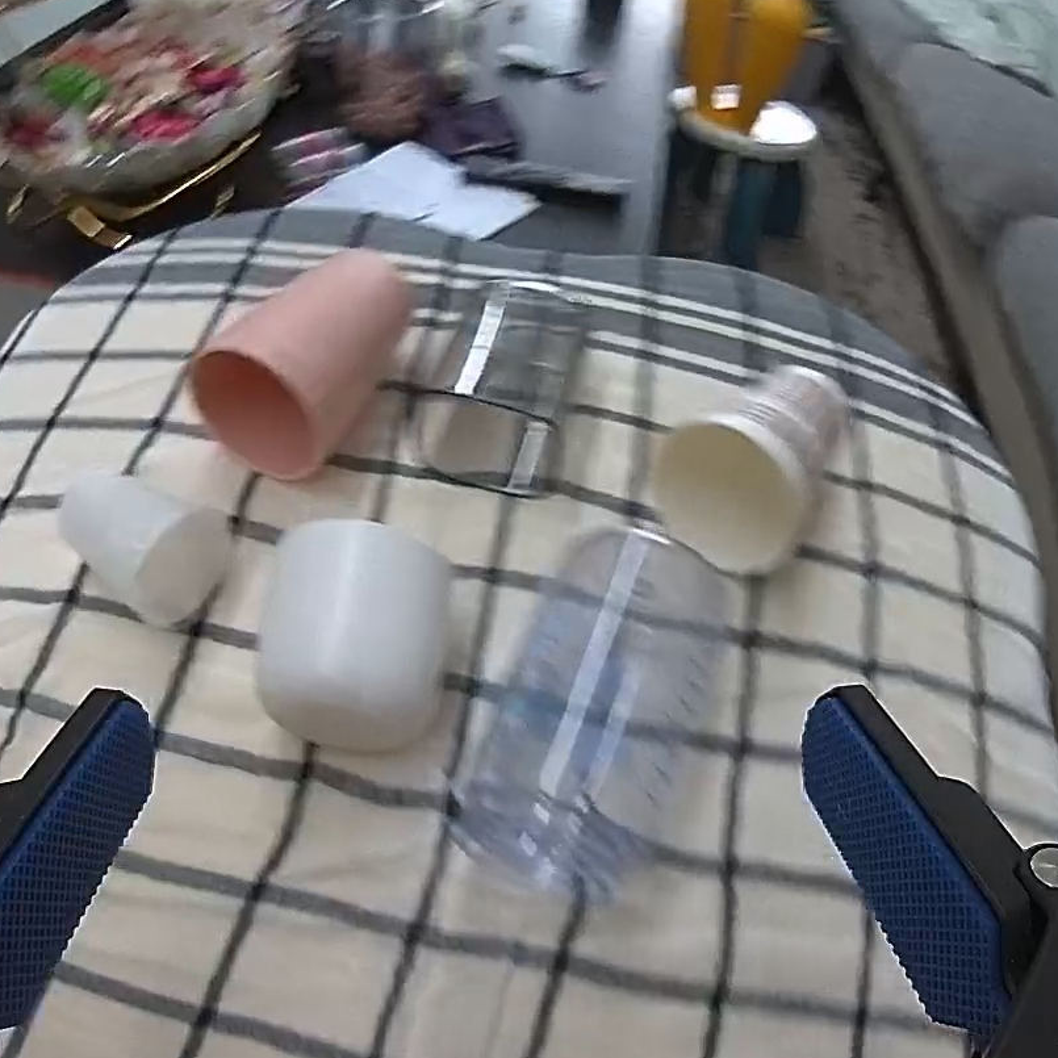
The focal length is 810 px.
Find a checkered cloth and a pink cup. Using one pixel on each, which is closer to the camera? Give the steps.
Checkered cloth: pixel (335, 1011), depth ≈ 22.5 cm
Pink cup: pixel (302, 380), depth ≈ 32.7 cm
Depths: 22.5 < 32.7
Closer: checkered cloth
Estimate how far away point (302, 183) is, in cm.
69.7
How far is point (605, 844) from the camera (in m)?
0.229
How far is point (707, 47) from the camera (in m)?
1.147
